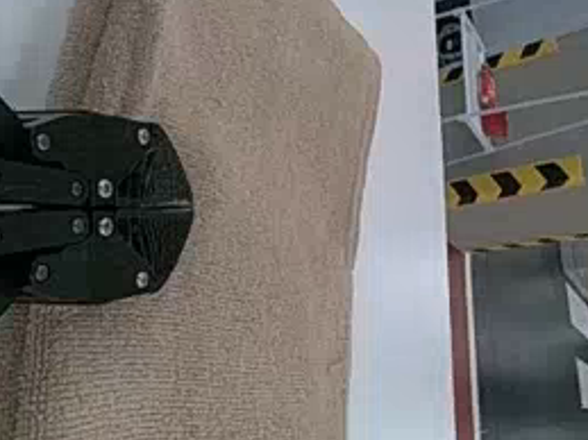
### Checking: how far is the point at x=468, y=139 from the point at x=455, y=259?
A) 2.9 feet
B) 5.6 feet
A) 2.9 feet

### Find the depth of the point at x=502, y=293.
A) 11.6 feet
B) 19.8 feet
A) 11.6 feet

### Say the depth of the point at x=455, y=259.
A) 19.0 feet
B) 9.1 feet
B) 9.1 feet

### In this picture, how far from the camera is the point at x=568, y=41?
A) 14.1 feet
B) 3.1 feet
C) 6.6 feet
C) 6.6 feet

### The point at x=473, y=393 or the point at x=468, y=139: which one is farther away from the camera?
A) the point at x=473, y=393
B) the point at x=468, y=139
A) the point at x=473, y=393

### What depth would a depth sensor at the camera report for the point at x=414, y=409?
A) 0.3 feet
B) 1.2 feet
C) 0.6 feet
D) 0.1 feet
B) 1.2 feet

